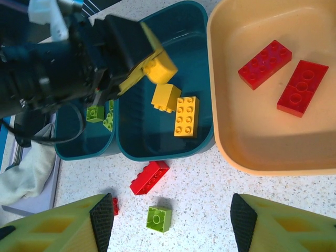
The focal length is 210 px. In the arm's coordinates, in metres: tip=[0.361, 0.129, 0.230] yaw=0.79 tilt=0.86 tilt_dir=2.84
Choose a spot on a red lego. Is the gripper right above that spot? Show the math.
Red lego: pixel (151, 177)
Where the gripper would land: (248, 192)
Offset right in the picture ~ -0.138 m
Offset up in the picture ~ 0.023 m
Picture right, in the arm's axes = (cos(yaw), sin(yaw)) = (cos(0.79), sin(0.79)) = (0.704, 0.710)
Picture up, in the arm's axes = (-sin(yaw), cos(yaw)) = (-0.710, 0.704)
Move = offset right * picture right + offset up * picture up = -0.138 * (0.704, 0.710) + 0.023 * (-0.710, 0.704) = (-0.113, -0.082) m
Goal = tip + move = (0.361, 0.129) + (-0.113, -0.082) = (0.248, 0.047) m
Length of the move = sqrt((-0.113)**2 + (-0.082)**2) = 0.140 m
Lined up (within 0.02 m)? 0.140 >= 0.02, so no
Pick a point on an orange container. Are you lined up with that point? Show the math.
Orange container: pixel (226, 142)
Where the gripper would land: (248, 192)
Offset right in the picture ~ -0.013 m
Offset up in the picture ~ 0.060 m
Picture right, in the arm's axes = (cos(yaw), sin(yaw)) = (cos(0.79), sin(0.79)) = (0.704, 0.710)
Picture up, in the arm's axes = (-sin(yaw), cos(yaw)) = (-0.710, 0.704)
Move = offset right * picture right + offset up * picture up = -0.013 * (0.704, 0.710) + 0.060 * (-0.710, 0.704) = (-0.052, 0.033) m
Goal = tip + move = (0.361, 0.129) + (-0.052, 0.033) = (0.309, 0.162) m
Length of the move = sqrt((-0.052)**2 + 0.033**2) = 0.062 m
Lined up (within 0.02 m)? 0.062 >= 0.02, so no
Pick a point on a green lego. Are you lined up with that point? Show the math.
Green lego: pixel (159, 218)
Where the gripper would land: (248, 192)
Offset right in the picture ~ -0.134 m
Offset up in the picture ~ -0.040 m
Picture right, in the arm's axes = (cos(yaw), sin(yaw)) = (cos(0.79), sin(0.79)) = (0.704, 0.710)
Picture up, in the arm's axes = (-sin(yaw), cos(yaw)) = (-0.710, 0.704)
Move = offset right * picture right + offset up * picture up = -0.134 * (0.704, 0.710) + (-0.040) * (-0.710, 0.704) = (-0.066, -0.123) m
Goal = tip + move = (0.361, 0.129) + (-0.066, -0.123) = (0.295, 0.006) m
Length of the move = sqrt((-0.066)**2 + (-0.123)**2) = 0.140 m
Lined up (within 0.02 m)? 0.140 >= 0.02, so no
